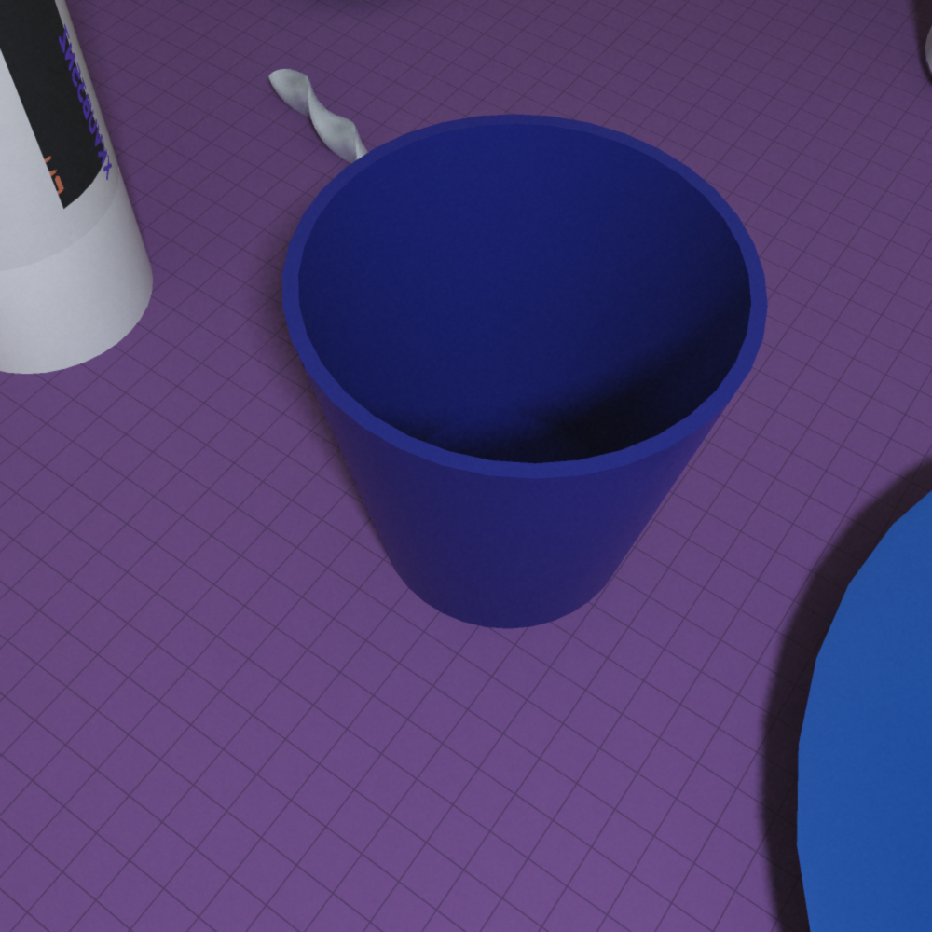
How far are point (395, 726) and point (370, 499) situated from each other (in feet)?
0.189

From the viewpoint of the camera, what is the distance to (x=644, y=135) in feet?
1.175

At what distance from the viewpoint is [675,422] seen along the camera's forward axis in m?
0.238

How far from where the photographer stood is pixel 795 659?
0.259 m

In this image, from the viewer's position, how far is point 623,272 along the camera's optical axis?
24.5cm

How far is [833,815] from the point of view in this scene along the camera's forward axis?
0.221 m

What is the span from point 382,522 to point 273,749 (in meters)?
0.059

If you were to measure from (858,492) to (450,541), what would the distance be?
0.414 feet

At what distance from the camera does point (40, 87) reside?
0.241 m

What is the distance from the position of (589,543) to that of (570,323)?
0.069 meters

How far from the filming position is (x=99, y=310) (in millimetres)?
295

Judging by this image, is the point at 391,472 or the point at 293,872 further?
the point at 293,872

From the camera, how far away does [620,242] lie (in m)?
0.241

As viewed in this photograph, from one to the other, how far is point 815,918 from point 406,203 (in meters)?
0.164

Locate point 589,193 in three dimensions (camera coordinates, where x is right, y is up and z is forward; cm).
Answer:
(2.7, 5.9, 23.7)

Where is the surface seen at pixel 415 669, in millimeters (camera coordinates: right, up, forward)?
(-12, -48, 256)

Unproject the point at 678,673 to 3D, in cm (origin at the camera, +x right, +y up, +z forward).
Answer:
(5.0, -4.9, 25.7)

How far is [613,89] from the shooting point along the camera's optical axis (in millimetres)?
370

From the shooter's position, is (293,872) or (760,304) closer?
(760,304)

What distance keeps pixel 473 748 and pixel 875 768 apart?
85 mm
